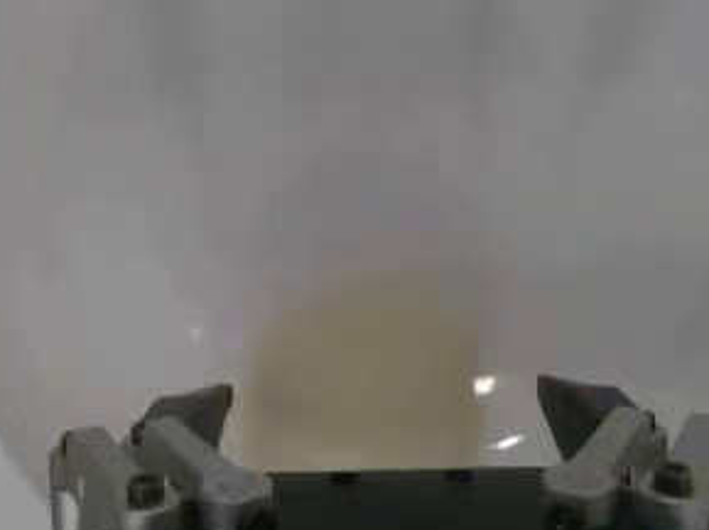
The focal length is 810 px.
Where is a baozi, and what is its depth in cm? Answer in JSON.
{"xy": [374, 374], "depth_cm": 27.8}
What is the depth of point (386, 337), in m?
0.28
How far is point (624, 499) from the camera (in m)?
0.16
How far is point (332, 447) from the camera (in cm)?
27.7
